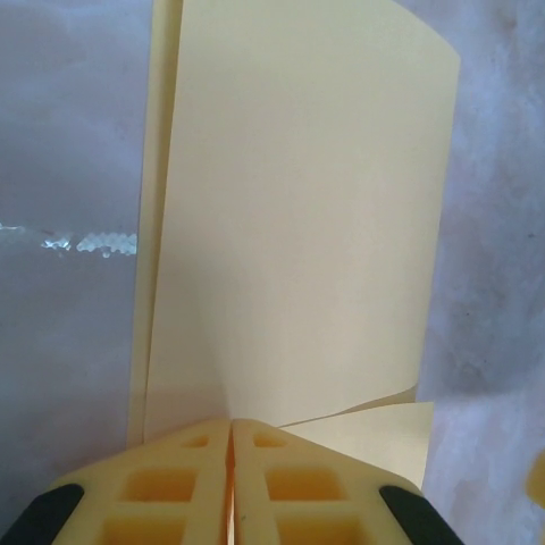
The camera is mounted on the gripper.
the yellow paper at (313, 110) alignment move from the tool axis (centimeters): 1.8 right / 6.2 up
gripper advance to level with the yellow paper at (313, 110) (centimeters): 3.4
